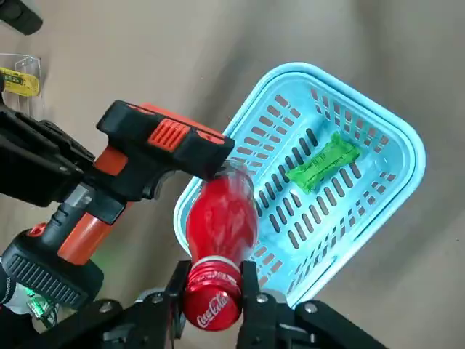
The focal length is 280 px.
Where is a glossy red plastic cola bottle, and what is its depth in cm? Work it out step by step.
Pixel: (221, 219)
Edge pixels: (189, 245), (252, 248)
Apparent size = √((252 - 189)² + (248 - 245)²) = 63 px
Actual size ≈ 3.8 cm
Depth = focal length × actual size / apparent size = 280 × 3.8 / 63 = 16.9 cm
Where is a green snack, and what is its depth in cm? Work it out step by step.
Pixel: (338, 153)
Edge pixels: (298, 185), (348, 142)
Apparent size = √((348 - 298)² + (185 - 142)²) = 66 px
Actual size ≈ 11.2 cm
Depth = focal length × actual size / apparent size = 280 × 11.2 / 66 = 47.5 cm
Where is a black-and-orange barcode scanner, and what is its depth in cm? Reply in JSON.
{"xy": [154, 142], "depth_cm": 20.9}
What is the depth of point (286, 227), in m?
0.541
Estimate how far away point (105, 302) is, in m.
0.105
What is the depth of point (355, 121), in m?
0.372
